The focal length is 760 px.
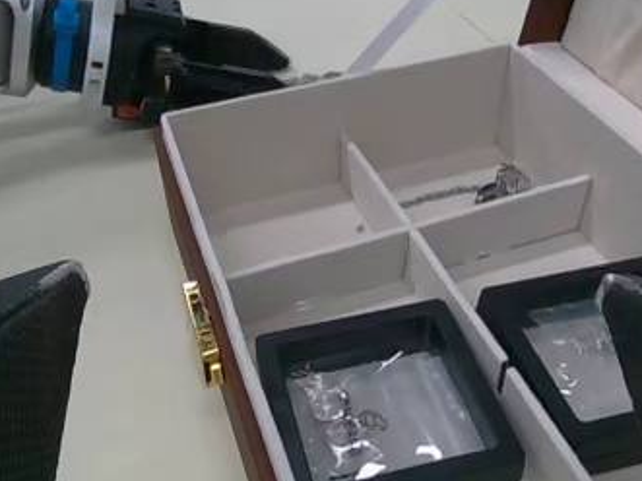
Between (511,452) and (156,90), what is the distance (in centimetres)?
25.2

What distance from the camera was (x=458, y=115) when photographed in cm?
34.9

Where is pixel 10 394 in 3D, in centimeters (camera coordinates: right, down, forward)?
(-3.1, 1.5, 7.4)

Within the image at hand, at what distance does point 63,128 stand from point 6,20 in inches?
2.80

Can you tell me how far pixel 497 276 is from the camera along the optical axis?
30.4cm

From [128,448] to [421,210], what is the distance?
0.527 feet

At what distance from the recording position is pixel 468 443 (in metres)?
0.24

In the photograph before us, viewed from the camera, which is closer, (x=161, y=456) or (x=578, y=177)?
(x=161, y=456)

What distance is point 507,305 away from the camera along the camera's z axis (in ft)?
0.90

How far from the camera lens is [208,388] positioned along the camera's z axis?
279 millimetres

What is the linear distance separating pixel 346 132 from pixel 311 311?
0.09 meters

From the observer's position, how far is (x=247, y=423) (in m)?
0.21

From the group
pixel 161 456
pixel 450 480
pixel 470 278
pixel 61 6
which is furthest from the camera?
pixel 61 6

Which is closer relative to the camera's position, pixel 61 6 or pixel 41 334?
pixel 41 334

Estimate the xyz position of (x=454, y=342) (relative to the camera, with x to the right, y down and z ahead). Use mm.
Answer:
(46, 35, 264)

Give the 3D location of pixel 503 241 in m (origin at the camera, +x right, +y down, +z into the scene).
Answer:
(0.073, 0.001, 0.309)

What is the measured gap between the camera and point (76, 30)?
0.37m

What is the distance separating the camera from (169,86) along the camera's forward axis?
0.38 meters

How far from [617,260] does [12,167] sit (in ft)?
0.96

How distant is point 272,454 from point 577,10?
9.76 inches

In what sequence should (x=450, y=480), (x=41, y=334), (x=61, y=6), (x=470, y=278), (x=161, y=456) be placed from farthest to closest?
1. (x=61, y=6)
2. (x=470, y=278)
3. (x=161, y=456)
4. (x=450, y=480)
5. (x=41, y=334)

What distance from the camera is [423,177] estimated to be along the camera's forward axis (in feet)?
1.15

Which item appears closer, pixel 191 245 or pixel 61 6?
pixel 191 245
